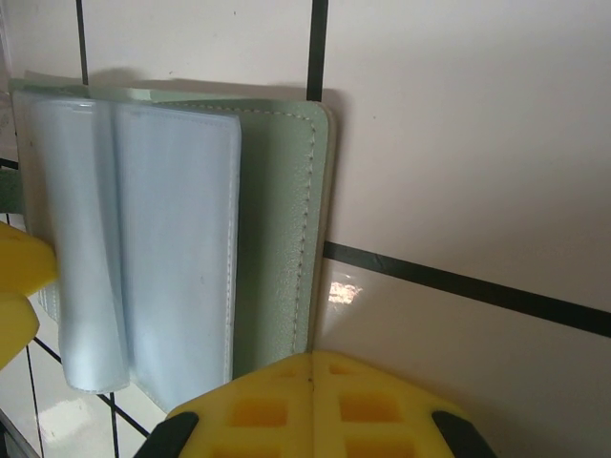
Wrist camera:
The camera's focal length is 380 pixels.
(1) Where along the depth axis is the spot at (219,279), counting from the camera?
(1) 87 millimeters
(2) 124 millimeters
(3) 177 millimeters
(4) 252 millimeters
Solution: 1
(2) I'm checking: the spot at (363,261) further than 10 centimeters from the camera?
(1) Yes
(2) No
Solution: 2
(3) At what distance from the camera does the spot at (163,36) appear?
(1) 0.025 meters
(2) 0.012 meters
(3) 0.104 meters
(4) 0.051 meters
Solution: 3
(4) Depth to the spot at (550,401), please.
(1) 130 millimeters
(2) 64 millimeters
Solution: 2
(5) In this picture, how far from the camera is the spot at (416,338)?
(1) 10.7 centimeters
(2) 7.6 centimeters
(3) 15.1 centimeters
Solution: 2
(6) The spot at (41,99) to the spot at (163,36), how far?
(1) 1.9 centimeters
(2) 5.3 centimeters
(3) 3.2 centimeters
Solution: 2
